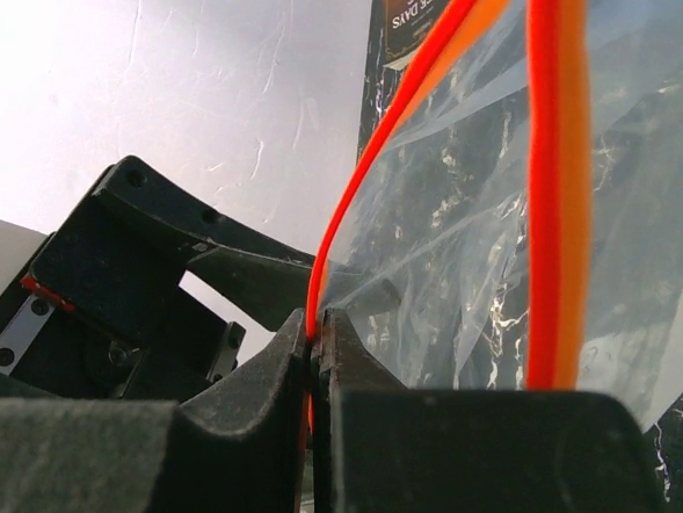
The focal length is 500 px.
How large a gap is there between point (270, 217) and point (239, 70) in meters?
0.222

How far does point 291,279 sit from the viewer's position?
199 mm

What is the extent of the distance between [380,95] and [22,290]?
0.601 meters

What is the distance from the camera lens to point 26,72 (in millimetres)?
649

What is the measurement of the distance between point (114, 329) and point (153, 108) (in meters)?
0.599

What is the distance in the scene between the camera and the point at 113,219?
0.646ft

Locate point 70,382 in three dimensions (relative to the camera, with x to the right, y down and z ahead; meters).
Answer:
(-0.098, 0.045, 0.180)

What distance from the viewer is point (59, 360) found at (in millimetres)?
179

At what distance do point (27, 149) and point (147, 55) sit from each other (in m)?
0.204

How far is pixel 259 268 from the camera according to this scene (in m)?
0.199

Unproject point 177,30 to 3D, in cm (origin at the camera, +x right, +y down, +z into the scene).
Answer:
(-22.7, -31.3, 69.7)

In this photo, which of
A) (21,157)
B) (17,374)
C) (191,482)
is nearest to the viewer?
(191,482)

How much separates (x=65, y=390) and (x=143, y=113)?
60.9 centimetres

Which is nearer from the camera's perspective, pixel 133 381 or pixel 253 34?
pixel 133 381

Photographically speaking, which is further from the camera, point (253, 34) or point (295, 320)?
point (253, 34)

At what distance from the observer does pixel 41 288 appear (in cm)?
17.4

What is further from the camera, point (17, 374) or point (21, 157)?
point (21, 157)

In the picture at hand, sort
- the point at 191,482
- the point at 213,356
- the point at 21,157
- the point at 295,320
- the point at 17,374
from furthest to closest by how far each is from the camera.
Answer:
1. the point at 21,157
2. the point at 213,356
3. the point at 17,374
4. the point at 295,320
5. the point at 191,482

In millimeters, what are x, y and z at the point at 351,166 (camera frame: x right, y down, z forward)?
(17, -145, 817)

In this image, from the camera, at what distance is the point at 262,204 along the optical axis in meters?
0.784

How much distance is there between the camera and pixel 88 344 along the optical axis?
0.612 ft

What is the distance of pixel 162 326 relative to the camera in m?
0.204

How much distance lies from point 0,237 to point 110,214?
0.039 m
